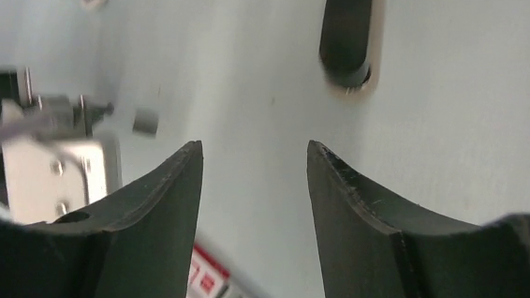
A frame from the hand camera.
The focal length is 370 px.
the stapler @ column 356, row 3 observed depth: 216 mm
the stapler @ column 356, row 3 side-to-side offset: Right by 60 mm
